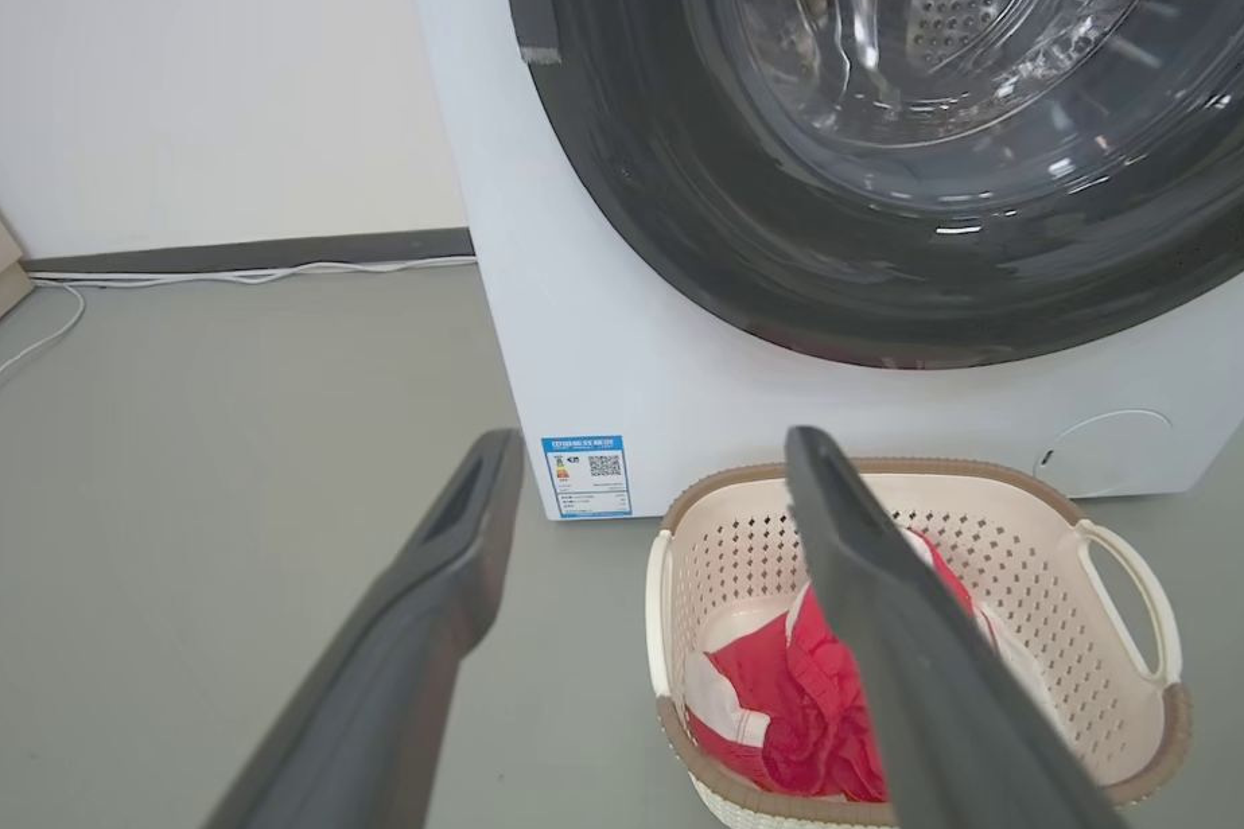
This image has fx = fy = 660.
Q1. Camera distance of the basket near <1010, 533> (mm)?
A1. 495 mm.

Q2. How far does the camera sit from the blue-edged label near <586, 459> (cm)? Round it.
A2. 57 cm.

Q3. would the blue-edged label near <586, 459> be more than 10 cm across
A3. Nope.

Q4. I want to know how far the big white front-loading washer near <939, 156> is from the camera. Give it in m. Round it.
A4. 0.41 m.

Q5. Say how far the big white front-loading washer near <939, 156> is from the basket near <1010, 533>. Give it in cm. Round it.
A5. 28 cm.

